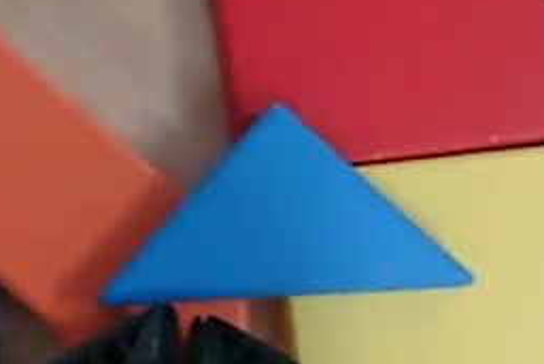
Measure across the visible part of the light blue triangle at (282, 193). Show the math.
Real size ~ 2.6 cm
Endpoints: (278, 107), (288, 296)
Apparent size = sqrt((288 - 278)**2 + (296 - 107)**2) = 189 px
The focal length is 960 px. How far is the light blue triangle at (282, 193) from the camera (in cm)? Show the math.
Depth = focal length * real size / apparent size = 960 * 2.6 / 189 = 13.2 cm
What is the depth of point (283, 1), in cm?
13.8
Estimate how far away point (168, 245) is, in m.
0.128
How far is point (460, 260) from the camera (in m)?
0.134
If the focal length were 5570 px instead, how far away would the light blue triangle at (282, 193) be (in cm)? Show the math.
Depth = focal length * real size / apparent size = 5570 * 2.6 / 189 = 76.6 cm
